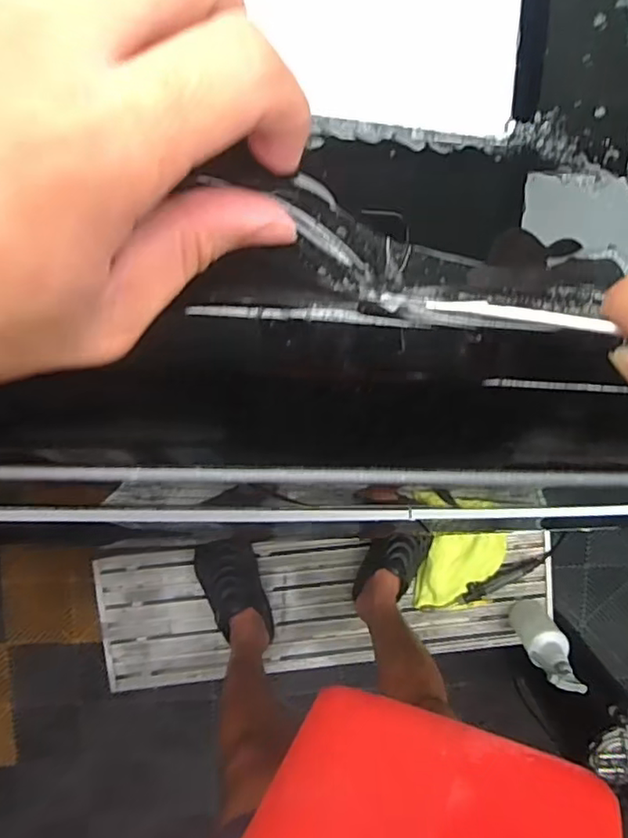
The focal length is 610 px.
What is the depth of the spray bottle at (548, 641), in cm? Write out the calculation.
Edge pixels: (522, 600), (576, 694)
Physical size ≈ 22.3 cm
Size in pixels = √((576 − 522)² + (694 − 600)²) = 108 px
Depth = focal length × physical size ÷ size in pixels = 610 × 22.3 ÷ 108 = 126.0 cm
